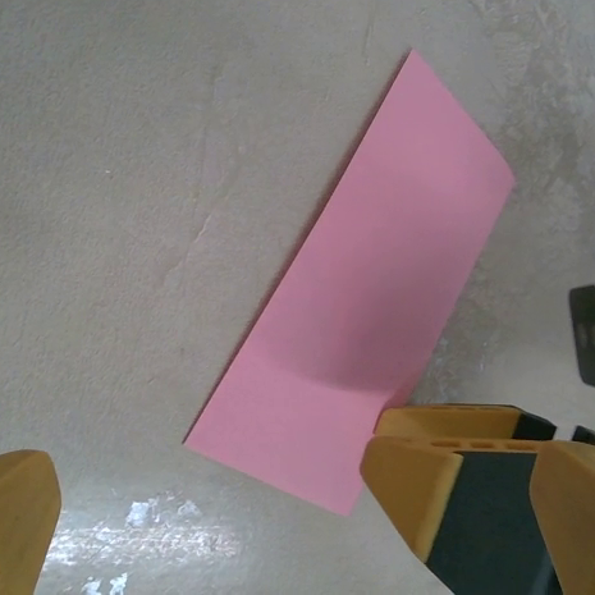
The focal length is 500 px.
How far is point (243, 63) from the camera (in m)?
0.18
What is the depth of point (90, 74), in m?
0.16
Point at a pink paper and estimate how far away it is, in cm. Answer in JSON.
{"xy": [337, 351], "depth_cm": 22.3}
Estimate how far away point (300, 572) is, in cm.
22.8
